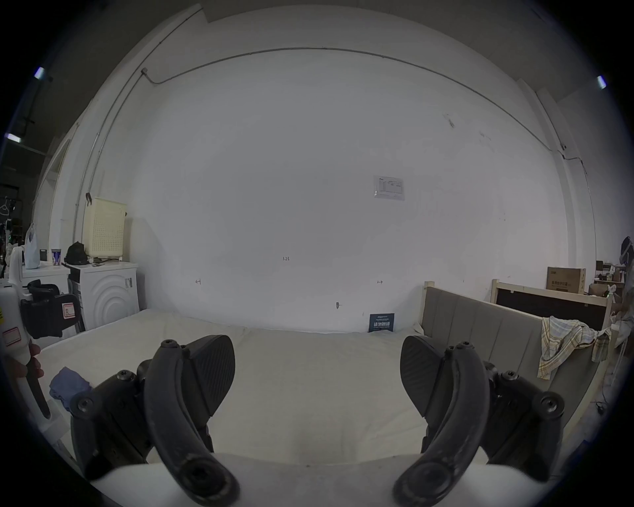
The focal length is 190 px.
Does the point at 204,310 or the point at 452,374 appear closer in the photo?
the point at 452,374

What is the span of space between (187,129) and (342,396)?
7.001 ft

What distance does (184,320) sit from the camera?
101.3cm

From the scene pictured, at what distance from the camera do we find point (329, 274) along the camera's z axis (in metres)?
1.173

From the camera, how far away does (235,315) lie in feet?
3.797

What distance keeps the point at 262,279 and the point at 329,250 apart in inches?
18.33

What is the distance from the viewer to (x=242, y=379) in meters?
0.569

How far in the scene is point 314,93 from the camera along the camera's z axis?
117.4 centimetres

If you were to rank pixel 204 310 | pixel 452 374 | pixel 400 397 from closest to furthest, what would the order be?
pixel 452 374, pixel 400 397, pixel 204 310

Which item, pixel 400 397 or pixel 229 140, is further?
pixel 229 140

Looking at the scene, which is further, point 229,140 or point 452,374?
point 229,140

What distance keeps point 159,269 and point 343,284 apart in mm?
1432

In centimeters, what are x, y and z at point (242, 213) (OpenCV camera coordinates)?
(-49.4, -27.3, 117.2)

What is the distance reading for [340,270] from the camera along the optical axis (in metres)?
1.174

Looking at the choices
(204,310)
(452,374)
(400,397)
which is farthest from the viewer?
(204,310)

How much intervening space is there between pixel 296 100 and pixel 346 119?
446 millimetres

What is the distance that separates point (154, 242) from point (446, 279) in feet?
7.617

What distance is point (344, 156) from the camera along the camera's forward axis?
3.874ft

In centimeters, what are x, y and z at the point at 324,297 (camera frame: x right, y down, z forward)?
(4.7, 27.9, 116.9)

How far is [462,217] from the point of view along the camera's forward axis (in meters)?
1.187

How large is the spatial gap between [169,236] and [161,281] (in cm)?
37.0

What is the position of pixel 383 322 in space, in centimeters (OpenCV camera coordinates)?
(45.0, 47.0, 117.1)

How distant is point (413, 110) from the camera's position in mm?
1185
